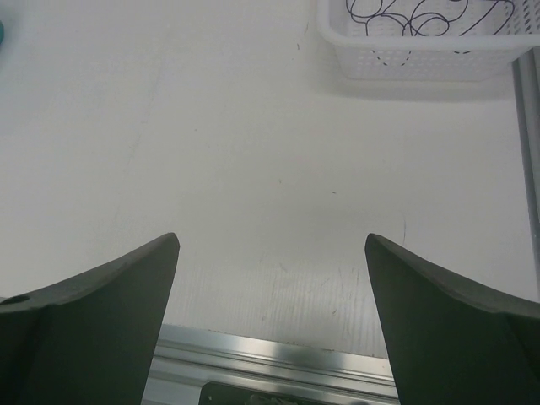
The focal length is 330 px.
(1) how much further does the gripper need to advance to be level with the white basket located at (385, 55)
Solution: 30.5 centimeters
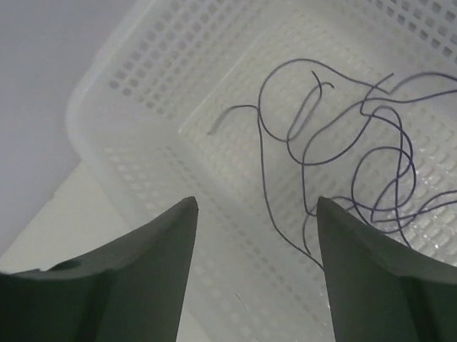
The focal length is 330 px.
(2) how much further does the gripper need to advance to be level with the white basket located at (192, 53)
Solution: 19.8 centimeters
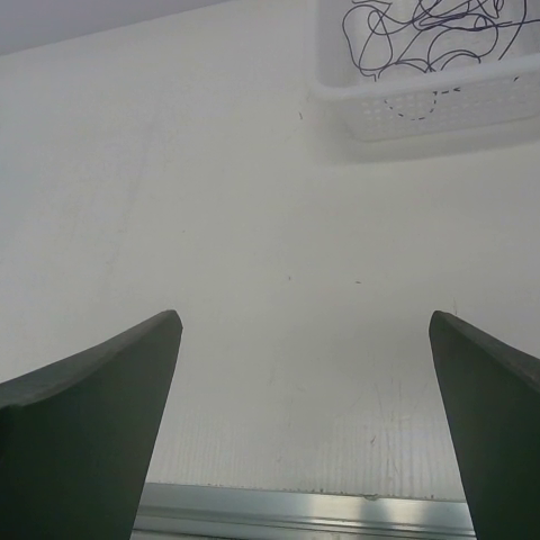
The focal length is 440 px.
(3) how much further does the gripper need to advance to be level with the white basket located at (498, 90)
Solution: 31.1 centimeters
